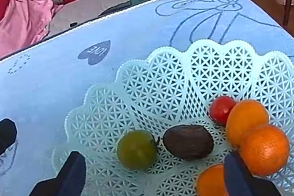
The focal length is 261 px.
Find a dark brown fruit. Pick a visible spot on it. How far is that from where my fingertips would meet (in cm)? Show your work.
Where the fingertips would meet: pixel (154, 162), depth ≈ 12.9 cm
Dark brown fruit: pixel (188, 142), depth ≈ 20.6 cm
Ahead = object depth - fingertip depth = 20.6 - 12.9 = 7.7 cm
Right of the fingertips ≈ 2.8 cm
Down from the fingertips ≈ 0.5 cm
Straight-line distance = √(ahead² + right² + down²) = √(7.7² + 2.8² + 0.5²) = 8.2 cm
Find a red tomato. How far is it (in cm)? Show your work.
Pixel: (221, 108)
Edge pixels: (213, 122), (227, 95)
Size in the image = √((227 - 213)² + (122 - 95)²) = 30 px
Real size ≈ 2.7 cm
Depth = focal length × real size / size in the image = 261 × 2.7 / 30 = 23.5 cm
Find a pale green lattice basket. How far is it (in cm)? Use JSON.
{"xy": [197, 71], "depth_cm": 26.9}
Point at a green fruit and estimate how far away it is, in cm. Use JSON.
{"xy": [137, 150], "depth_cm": 21.2}
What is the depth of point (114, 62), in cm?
38.9
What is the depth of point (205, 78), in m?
0.266
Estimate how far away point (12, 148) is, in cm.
31.3
